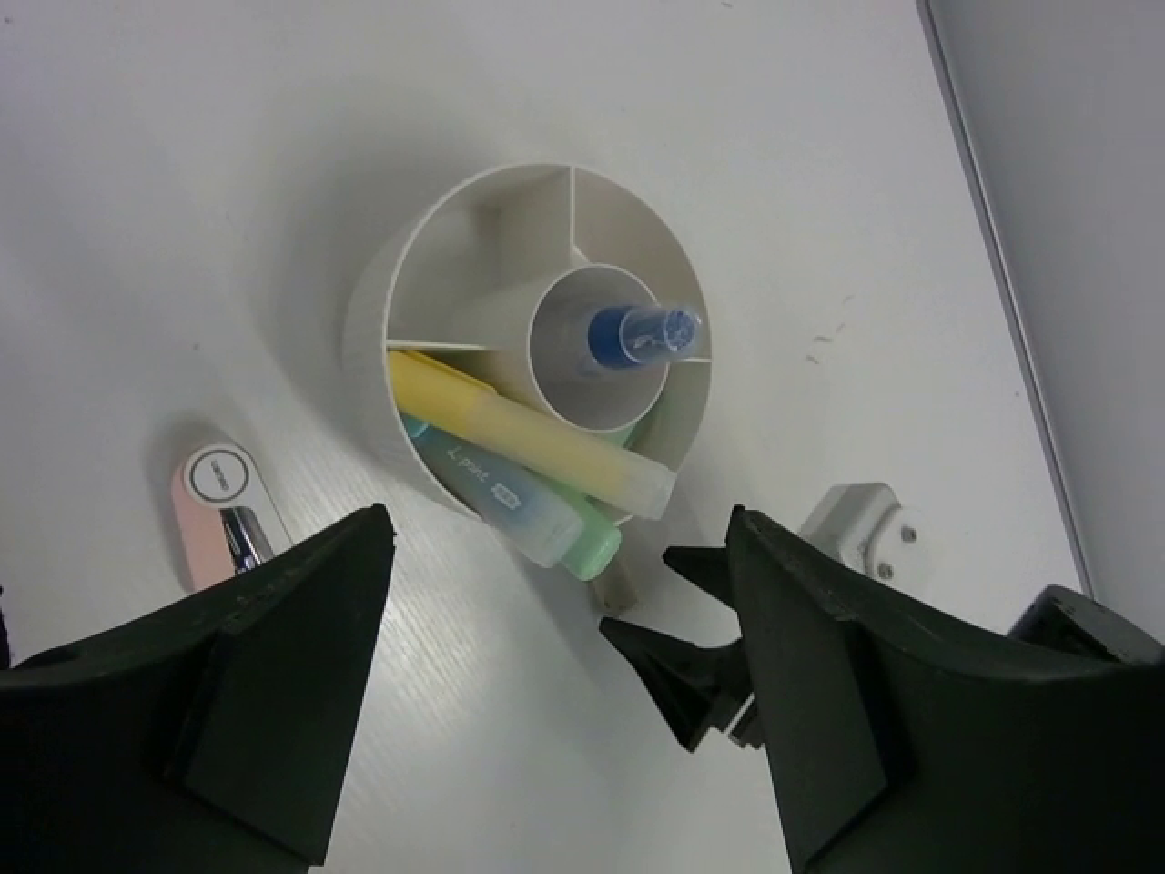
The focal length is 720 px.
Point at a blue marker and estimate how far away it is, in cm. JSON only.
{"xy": [476, 476], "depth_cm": 25.8}
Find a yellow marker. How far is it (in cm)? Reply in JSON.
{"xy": [528, 436], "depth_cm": 25.1}
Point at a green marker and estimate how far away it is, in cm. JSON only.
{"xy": [587, 539], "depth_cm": 25.7}
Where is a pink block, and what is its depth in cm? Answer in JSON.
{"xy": [221, 510], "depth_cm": 28.1}
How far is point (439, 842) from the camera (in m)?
0.360
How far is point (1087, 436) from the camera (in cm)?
68.6
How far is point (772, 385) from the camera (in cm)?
46.3
